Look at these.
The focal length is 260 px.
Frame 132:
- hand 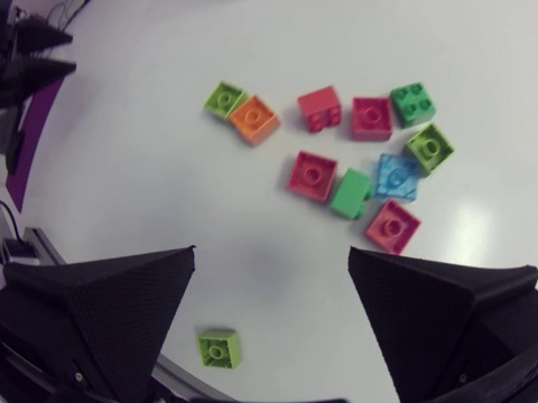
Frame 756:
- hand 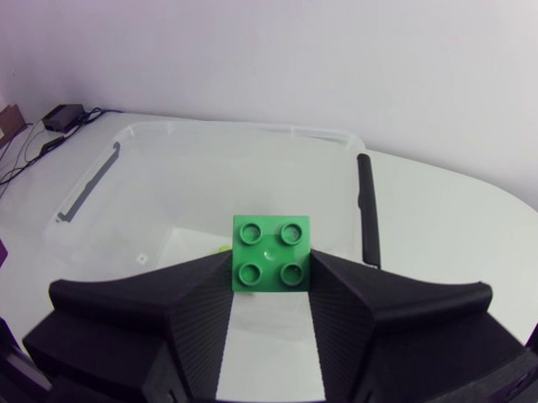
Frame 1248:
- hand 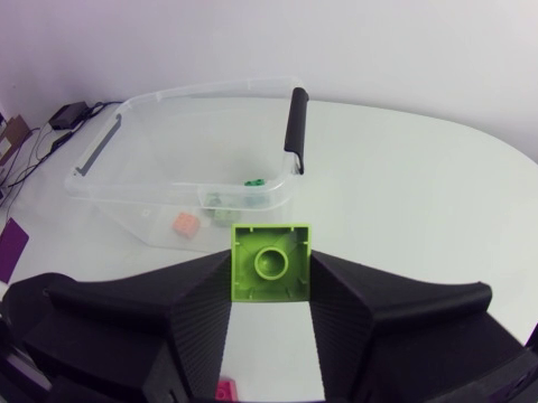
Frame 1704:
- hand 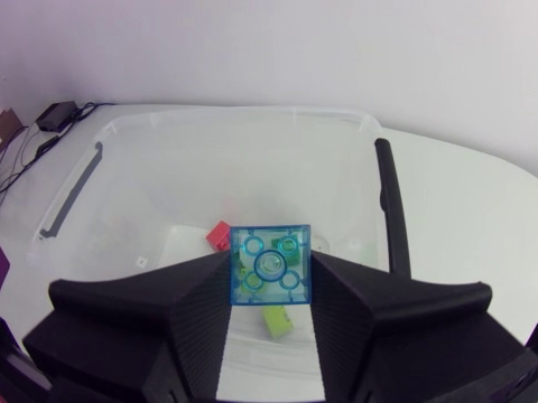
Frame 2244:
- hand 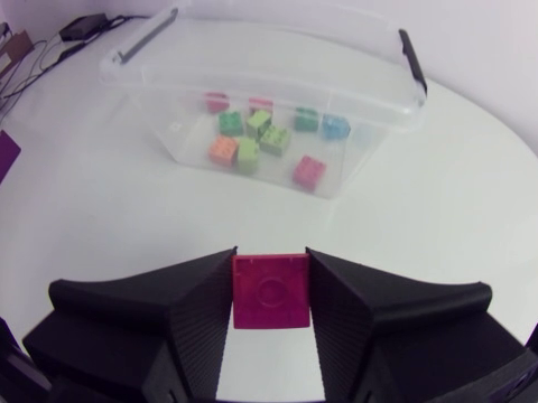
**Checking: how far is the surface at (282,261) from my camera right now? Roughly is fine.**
about 10cm

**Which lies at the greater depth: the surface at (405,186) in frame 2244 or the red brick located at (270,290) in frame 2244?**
the surface at (405,186) in frame 2244

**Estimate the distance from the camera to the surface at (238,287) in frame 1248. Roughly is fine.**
about 10cm

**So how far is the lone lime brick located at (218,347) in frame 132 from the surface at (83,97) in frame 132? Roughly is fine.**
about 45cm

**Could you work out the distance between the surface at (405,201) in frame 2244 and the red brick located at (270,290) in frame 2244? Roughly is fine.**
about 28cm

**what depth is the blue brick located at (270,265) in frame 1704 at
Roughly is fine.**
about 9cm

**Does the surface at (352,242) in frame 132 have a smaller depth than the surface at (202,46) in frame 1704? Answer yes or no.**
yes

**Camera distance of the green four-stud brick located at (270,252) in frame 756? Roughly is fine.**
about 10cm

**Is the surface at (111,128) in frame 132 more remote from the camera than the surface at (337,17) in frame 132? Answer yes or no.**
yes

